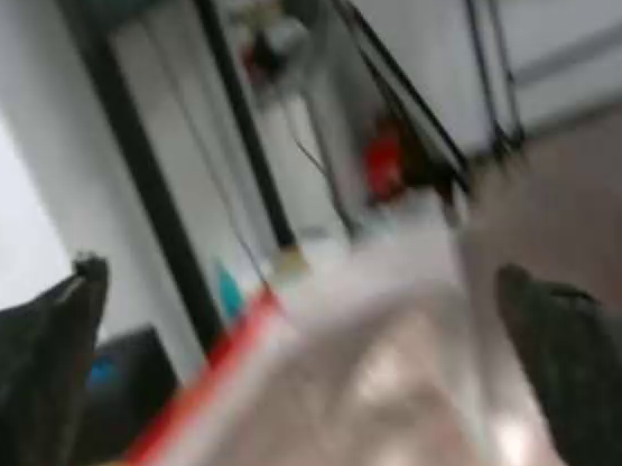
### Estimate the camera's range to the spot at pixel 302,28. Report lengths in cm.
Its depth is about 223.2 cm.

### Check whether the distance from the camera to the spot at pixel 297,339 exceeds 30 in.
No.

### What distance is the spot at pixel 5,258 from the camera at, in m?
The depth is 0.812 m.

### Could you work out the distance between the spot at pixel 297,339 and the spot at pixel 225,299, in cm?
Estimated: 81.8 cm.

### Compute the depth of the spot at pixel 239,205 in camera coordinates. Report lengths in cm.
About 133.8 cm.

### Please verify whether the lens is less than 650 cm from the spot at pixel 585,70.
Yes.

